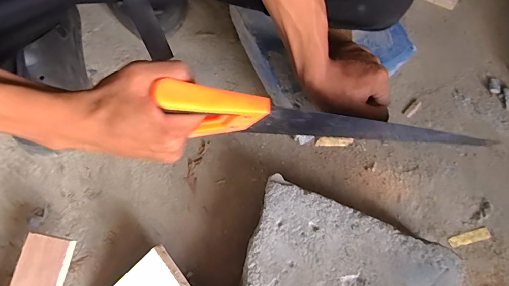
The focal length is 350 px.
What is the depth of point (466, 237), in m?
0.48
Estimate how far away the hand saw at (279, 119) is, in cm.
37.3
